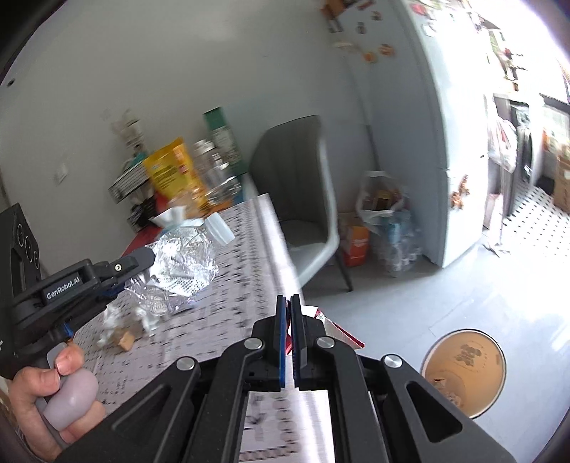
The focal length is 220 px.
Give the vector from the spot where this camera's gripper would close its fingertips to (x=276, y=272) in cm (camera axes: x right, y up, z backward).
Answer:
(-1.5, -0.7, -20.8)

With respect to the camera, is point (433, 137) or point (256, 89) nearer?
point (433, 137)

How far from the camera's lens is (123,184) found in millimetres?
826

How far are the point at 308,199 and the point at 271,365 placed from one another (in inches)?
34.50

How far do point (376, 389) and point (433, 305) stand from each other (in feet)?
3.584

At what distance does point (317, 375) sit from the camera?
0.066 m

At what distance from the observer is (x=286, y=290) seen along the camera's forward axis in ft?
1.001

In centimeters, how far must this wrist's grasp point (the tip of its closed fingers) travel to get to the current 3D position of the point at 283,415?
12.6

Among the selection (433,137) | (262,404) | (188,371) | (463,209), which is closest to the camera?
(188,371)

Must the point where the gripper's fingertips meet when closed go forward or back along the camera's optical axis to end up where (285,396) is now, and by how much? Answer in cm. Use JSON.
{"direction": "forward", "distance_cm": 4.5}

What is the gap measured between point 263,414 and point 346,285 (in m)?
1.091

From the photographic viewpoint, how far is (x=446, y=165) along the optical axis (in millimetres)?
675

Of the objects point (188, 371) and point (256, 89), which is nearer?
point (188, 371)

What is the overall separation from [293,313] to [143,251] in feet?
0.414

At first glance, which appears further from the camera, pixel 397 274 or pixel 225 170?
pixel 397 274

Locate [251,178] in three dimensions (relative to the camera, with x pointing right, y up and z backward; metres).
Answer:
(-0.172, 0.338, -1.069)

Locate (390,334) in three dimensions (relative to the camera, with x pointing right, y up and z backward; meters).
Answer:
(0.481, -0.412, -0.860)

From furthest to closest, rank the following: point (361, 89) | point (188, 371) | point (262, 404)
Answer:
point (361, 89) → point (262, 404) → point (188, 371)

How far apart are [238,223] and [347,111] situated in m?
0.936

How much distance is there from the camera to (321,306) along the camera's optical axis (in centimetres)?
113.4

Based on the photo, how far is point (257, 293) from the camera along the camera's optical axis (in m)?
0.310

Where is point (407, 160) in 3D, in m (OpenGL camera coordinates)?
(0.605, 0.420, -0.907)

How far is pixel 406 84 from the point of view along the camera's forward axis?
617 mm

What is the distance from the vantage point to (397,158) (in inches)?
38.26

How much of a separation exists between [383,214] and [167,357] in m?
1.012

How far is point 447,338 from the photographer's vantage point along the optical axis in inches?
15.59

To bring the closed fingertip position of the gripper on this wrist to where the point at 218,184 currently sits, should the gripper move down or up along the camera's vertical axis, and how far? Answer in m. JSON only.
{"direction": "up", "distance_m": 0.245}
